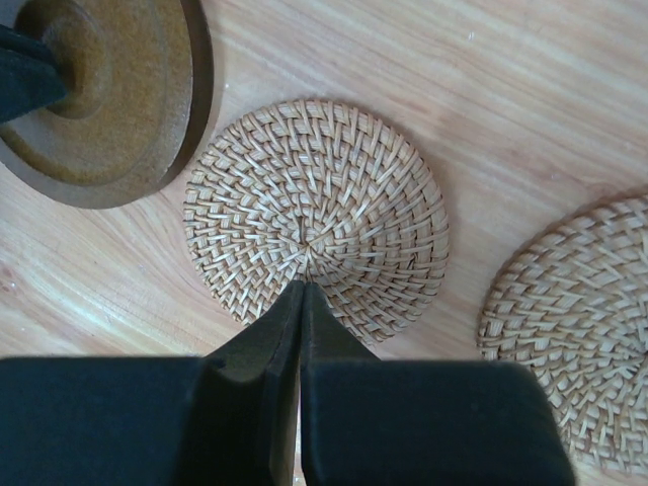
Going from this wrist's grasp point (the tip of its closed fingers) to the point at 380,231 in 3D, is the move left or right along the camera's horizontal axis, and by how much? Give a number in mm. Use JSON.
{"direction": "right", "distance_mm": 26}

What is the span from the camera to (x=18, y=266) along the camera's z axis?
0.648 feet

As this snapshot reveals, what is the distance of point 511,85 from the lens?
0.372 feet

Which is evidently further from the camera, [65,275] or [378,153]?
[65,275]

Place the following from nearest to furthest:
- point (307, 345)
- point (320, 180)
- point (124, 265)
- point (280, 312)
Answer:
point (307, 345)
point (280, 312)
point (320, 180)
point (124, 265)

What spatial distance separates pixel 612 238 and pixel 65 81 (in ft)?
0.635

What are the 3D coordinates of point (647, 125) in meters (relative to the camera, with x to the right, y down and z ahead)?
(0.091, -0.032, 0.109)

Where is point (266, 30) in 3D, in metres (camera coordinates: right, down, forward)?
(-0.017, -0.067, 0.125)

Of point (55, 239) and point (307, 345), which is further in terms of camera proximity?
point (55, 239)

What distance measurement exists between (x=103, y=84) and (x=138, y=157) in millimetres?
28

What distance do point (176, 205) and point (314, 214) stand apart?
0.060 metres

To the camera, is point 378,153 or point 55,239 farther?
point 55,239

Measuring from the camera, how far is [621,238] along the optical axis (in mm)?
116

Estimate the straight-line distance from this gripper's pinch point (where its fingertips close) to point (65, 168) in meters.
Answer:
0.110

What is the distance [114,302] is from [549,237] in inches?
7.34

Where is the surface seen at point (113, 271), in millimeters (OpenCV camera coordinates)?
(-96, 15, 182)

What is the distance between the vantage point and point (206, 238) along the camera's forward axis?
15.1 centimetres

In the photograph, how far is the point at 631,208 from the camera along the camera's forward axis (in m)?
0.114

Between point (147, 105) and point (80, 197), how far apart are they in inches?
2.16

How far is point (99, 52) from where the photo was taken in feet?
0.446

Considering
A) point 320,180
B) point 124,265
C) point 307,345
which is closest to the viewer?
point 307,345

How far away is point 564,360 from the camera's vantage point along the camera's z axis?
0.444 ft

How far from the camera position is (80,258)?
7.25 inches

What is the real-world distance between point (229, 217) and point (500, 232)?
95 mm

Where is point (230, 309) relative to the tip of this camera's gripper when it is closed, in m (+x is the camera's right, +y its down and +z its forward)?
(-0.030, 0.008, 0.011)

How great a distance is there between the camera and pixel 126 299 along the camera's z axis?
0.186 metres

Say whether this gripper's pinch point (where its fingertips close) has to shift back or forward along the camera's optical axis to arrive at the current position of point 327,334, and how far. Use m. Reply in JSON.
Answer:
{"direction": "back", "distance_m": 0.056}
